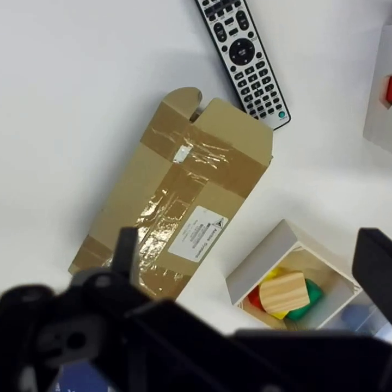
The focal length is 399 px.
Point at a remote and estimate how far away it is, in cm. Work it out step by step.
Pixel: (243, 59)
Edges: (226, 68), (265, 52)
Apparent size = sqrt((265 - 226)**2 + (68 - 52)**2) = 42 px
Physical size ~ 4.8 cm
Distance = focal length * physical size / apparent size = 399 * 4.8 / 42 = 45.6 cm
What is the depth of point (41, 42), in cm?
46.8
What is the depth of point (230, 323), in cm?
64.4
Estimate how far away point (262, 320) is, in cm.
59.5
